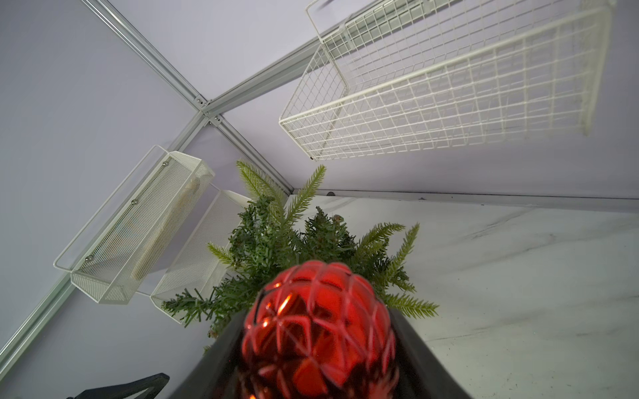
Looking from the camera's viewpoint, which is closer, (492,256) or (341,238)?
(341,238)

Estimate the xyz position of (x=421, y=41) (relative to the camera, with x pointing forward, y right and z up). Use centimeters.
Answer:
(30.2, 14.3, 19.4)

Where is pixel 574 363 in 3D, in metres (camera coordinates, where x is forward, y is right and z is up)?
(0.292, 0.338, -0.205)

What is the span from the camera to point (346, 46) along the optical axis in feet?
1.12

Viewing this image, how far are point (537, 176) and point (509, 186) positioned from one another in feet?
0.15

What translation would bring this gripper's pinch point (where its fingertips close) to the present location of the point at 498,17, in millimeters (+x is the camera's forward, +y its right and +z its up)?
(154, 204, 235)

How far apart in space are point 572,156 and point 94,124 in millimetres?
924

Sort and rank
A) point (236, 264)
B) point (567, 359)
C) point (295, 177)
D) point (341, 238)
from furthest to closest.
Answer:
point (295, 177) > point (567, 359) > point (341, 238) > point (236, 264)

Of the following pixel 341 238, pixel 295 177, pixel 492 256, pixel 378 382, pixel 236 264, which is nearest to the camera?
pixel 378 382

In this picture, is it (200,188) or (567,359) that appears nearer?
(567,359)

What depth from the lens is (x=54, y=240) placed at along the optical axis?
0.47 meters

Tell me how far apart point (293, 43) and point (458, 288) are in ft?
1.66

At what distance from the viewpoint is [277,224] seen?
0.22m

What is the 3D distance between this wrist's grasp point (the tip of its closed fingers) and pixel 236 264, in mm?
128

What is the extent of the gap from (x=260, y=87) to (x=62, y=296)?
1.944ft

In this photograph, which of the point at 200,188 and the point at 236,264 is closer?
the point at 236,264

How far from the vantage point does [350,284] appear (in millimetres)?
75

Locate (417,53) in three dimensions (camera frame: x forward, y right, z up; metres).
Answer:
(0.315, 0.144, 0.187)

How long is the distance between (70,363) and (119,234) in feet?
0.90

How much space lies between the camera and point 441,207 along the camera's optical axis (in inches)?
20.08

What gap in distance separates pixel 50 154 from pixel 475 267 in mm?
878

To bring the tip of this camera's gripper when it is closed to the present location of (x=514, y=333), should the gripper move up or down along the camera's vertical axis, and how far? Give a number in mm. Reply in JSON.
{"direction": "down", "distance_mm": 143}

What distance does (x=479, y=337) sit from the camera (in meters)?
0.36

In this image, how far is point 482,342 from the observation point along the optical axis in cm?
35.1

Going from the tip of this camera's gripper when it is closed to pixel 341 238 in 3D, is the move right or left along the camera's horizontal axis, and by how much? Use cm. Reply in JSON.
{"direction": "right", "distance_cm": 2.9}

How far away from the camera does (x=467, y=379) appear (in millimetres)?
339

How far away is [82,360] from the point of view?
50.8cm
